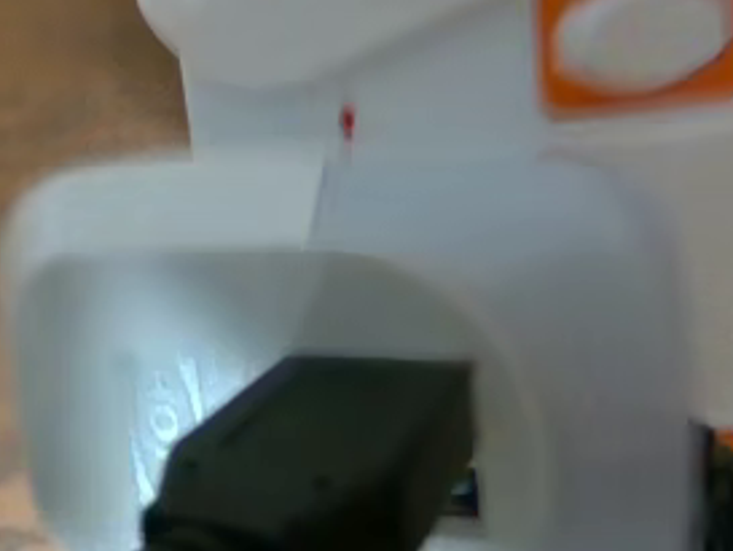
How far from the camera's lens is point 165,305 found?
0.078 metres

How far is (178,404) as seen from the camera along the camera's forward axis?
8.0 centimetres

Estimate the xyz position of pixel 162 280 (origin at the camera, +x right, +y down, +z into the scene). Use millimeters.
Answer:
(-19, 1, 78)

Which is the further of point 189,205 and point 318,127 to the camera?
point 318,127

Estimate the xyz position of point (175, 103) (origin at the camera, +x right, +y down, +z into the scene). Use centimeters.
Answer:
(-3.0, -2.7, 13.4)

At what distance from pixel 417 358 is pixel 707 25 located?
0.050m

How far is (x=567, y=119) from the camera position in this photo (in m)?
0.099

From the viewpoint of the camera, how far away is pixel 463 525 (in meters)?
0.079

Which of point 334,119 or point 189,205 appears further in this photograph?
point 334,119

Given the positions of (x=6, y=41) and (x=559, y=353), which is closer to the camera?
(x=559, y=353)

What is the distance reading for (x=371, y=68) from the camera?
0.326 ft

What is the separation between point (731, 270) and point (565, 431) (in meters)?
0.041

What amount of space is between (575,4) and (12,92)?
0.092 metres

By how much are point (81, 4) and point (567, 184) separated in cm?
8.8

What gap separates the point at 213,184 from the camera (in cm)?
8.1

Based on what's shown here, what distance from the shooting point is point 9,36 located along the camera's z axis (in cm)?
13.6

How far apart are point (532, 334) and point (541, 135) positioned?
3.3 centimetres

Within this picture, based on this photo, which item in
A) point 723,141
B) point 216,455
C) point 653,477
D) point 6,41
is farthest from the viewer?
point 6,41

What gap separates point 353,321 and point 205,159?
22 mm

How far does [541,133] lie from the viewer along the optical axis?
0.329ft

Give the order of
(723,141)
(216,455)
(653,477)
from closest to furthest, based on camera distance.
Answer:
(216,455)
(653,477)
(723,141)

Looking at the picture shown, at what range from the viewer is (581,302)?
77 millimetres

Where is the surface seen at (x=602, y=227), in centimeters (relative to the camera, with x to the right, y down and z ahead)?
(1.9, -0.4, 8.0)
